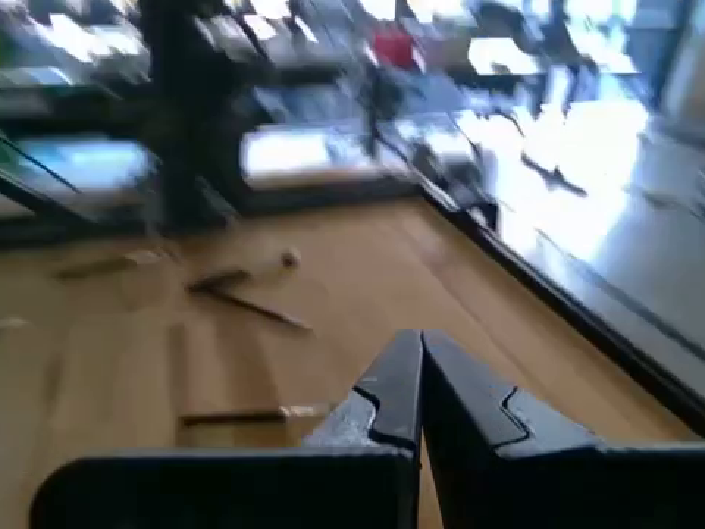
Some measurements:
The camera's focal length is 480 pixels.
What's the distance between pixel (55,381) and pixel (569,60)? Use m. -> About 3.813m.
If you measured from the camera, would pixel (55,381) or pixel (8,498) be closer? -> Pixel (8,498).
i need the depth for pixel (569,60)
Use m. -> About 3.375m.
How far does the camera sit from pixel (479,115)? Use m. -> About 3.201m.
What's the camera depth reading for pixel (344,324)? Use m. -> About 0.512m.
